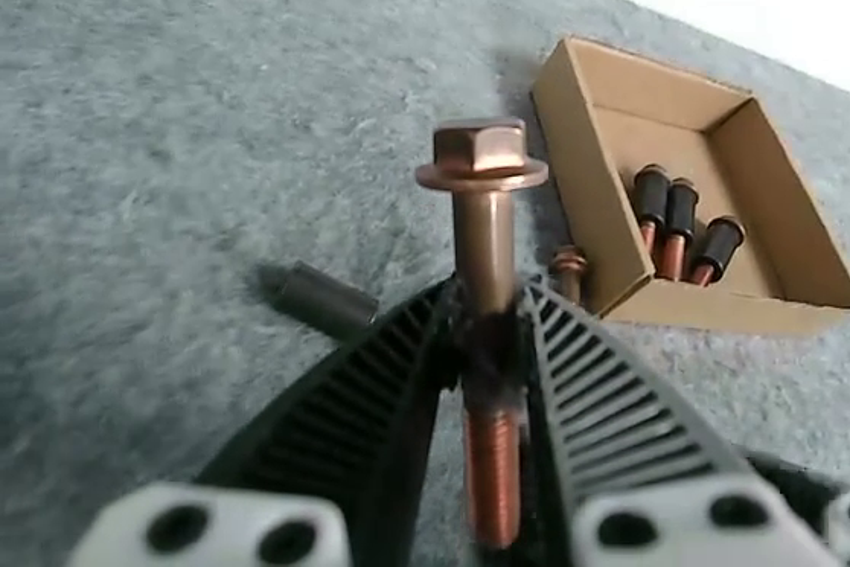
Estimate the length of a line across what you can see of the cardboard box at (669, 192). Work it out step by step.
Physical span ≈ 17.7 cm
Edge pixels: (587, 39), (743, 331)
Apparent span = √((743 - 587)² + (331 - 39)²) = 331 px
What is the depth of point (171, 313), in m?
0.229
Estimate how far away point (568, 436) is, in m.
0.086
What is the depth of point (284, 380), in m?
0.233
